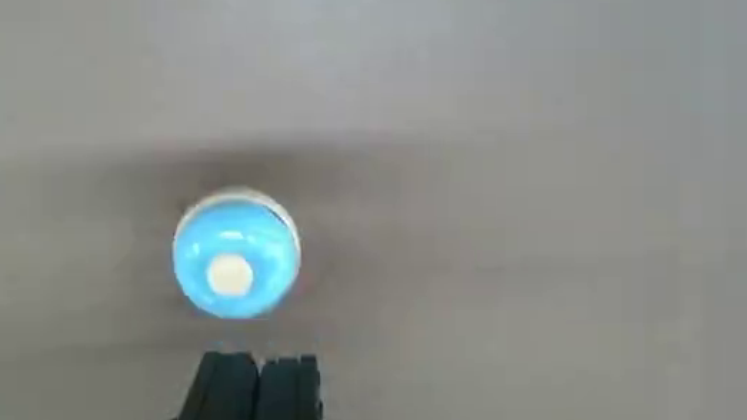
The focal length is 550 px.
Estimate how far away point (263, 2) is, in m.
0.26
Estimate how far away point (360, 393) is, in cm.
30.7
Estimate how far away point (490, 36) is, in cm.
26.3
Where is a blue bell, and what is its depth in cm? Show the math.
Location: (236, 273)
Endpoints: (236, 189), (236, 319)
Span in the image = 319 - 189 = 130 px
Actual span ≈ 6.3 cm
Depth = focal length · actual span / span in the image = 550 · 6.3 / 130 = 26.7 cm
